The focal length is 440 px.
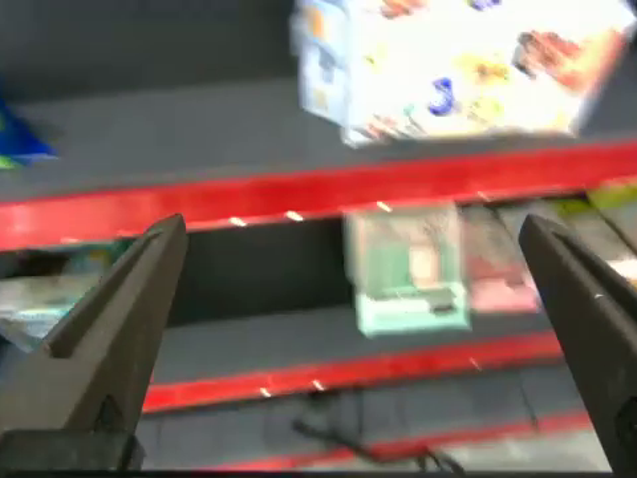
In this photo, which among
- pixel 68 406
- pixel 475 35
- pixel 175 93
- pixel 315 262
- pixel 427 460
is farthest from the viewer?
pixel 427 460

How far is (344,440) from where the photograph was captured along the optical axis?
906mm

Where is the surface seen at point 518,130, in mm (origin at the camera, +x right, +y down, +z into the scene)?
(171, -93, 372)

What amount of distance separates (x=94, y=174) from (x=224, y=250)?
0.426 meters

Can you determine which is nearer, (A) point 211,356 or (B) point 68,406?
(B) point 68,406

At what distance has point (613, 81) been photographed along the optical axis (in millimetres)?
433

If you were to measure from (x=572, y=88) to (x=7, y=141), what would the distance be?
0.454 metres

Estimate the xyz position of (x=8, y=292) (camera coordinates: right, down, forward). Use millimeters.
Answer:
(-369, 64, 515)

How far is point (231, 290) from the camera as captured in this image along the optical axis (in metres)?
0.732

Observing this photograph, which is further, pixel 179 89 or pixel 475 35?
pixel 179 89

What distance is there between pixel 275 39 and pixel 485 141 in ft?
0.879

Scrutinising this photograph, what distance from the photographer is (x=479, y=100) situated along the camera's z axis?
34.4 cm

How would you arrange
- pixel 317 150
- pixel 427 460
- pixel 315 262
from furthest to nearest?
pixel 427 460 → pixel 315 262 → pixel 317 150

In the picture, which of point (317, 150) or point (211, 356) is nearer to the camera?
point (317, 150)

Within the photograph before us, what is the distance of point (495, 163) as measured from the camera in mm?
371

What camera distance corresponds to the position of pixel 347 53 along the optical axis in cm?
32.7

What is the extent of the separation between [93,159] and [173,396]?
0.401 metres

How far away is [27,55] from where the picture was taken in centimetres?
47.9

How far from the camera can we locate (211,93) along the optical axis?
42.9cm

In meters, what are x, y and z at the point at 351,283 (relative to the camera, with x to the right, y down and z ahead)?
(0.055, 0.077, 0.736)

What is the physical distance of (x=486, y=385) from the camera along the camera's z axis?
0.996 m

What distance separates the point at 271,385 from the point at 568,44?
556 millimetres

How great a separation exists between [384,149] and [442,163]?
0.051 metres
